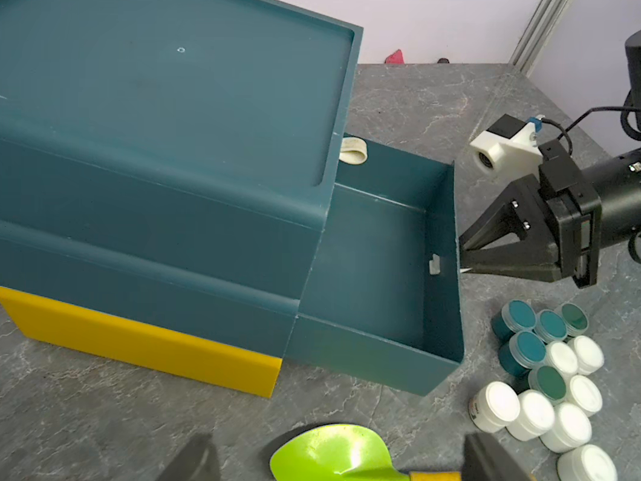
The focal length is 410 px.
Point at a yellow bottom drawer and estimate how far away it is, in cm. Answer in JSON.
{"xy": [58, 323], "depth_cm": 28.5}
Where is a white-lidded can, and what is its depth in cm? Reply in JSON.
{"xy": [530, 426], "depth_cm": 36.0}
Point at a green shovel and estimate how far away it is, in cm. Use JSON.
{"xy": [332, 469], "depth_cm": 31.9}
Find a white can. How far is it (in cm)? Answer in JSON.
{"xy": [586, 469], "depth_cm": 34.4}
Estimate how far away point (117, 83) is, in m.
0.207
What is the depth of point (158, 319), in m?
0.277
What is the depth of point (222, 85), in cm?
22.9
